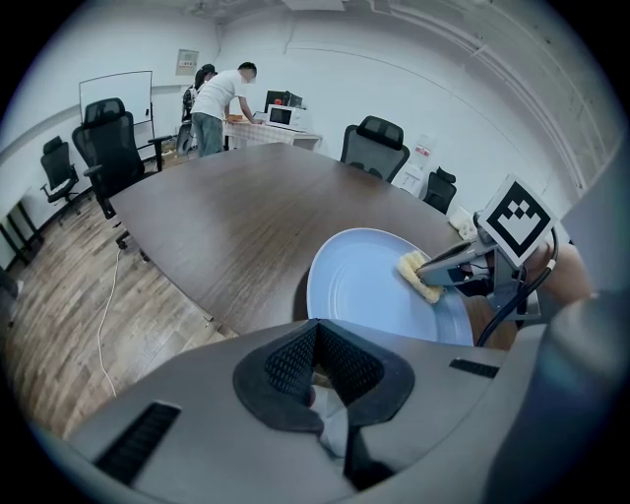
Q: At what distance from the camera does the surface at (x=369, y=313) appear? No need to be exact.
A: Approximately 166 mm
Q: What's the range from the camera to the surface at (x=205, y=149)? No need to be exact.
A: Approximately 1180 mm
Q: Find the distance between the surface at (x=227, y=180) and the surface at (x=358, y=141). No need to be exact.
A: Approximately 1133 mm
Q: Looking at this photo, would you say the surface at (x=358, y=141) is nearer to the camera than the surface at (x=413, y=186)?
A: Yes
